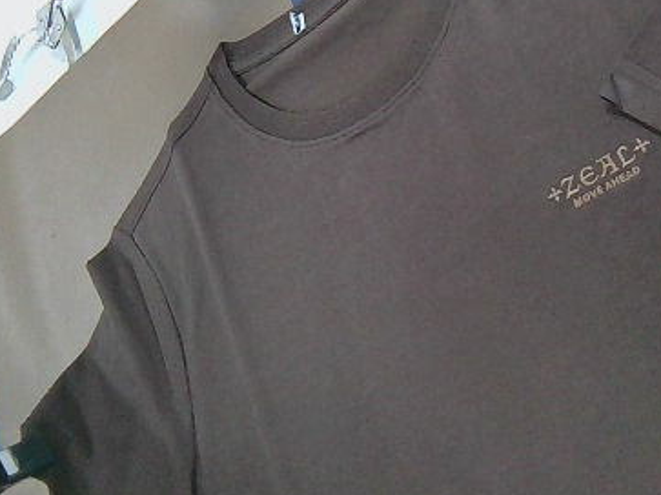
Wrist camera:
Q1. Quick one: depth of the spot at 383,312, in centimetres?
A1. Somewhere near 46 centimetres.

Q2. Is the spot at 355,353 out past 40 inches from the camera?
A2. no

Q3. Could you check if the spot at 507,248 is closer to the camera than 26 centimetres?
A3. no

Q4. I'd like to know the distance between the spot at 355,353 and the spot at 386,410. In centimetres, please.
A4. Estimated: 4 centimetres.

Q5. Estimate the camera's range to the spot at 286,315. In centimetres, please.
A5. Looks like 51 centimetres.

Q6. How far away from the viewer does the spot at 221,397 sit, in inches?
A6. The depth is 21 inches.

